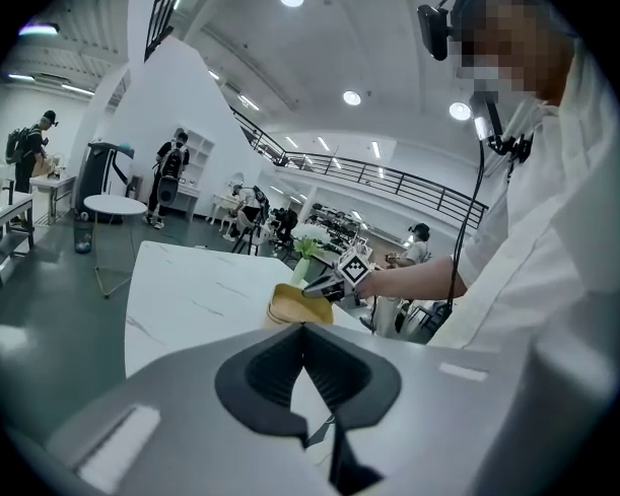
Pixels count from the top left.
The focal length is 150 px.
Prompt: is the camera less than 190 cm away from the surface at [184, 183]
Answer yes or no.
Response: No.

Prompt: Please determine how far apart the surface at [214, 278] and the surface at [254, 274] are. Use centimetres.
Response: Approximately 17.8 cm.

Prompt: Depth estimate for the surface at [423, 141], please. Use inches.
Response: That's 131.9 in.

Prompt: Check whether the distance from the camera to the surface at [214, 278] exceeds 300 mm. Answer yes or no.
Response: Yes.

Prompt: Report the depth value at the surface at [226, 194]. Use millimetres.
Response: Close to 3653 mm.

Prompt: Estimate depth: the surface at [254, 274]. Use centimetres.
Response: Its depth is about 60.6 cm.

